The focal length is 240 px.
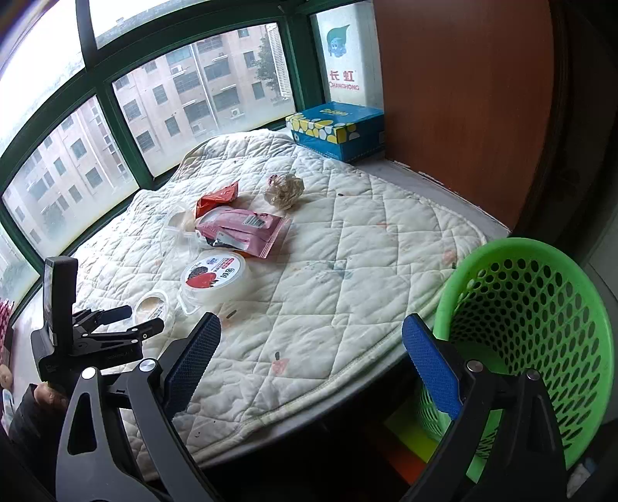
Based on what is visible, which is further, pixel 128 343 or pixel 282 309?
pixel 282 309

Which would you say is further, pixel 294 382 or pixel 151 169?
pixel 151 169

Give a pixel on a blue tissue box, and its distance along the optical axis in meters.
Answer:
[336,129], 0.402 meters

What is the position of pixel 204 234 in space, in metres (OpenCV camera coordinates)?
(-0.154, -0.023, 0.319)

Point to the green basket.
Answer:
[529,328]

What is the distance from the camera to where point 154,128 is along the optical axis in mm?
541

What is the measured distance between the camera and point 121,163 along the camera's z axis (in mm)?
530

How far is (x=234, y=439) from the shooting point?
0.544 feet

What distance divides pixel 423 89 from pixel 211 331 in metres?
0.41

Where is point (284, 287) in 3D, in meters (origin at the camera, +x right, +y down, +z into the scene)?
(-0.033, 0.045, 0.282)

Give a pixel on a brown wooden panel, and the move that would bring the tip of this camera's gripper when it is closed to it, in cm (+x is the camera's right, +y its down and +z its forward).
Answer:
(464,97), offset (21.2, -25.0, 10.0)

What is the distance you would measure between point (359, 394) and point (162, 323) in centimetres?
23.1

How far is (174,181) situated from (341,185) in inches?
19.84

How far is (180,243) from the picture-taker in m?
0.39

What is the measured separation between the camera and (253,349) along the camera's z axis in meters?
0.23

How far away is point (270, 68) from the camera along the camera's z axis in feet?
2.04

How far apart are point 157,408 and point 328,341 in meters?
0.19

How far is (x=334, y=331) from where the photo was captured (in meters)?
0.23

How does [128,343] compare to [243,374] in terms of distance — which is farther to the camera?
[243,374]

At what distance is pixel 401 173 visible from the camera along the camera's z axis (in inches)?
16.26
